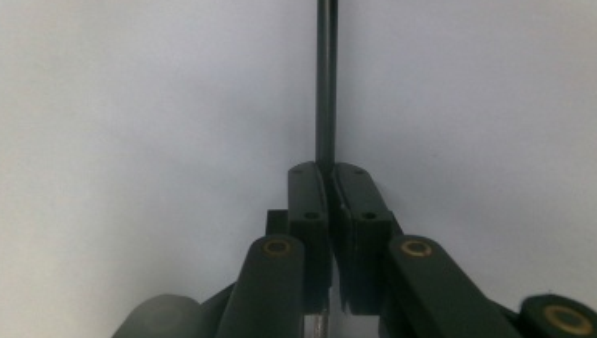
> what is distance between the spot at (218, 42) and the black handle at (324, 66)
36 millimetres.
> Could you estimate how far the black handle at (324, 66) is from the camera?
105 millimetres.
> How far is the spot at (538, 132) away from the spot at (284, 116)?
77 millimetres.
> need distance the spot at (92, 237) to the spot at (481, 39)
146 millimetres.
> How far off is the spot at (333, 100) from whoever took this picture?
108 millimetres.
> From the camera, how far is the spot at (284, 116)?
112 millimetres.
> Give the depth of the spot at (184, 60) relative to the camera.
114 millimetres.
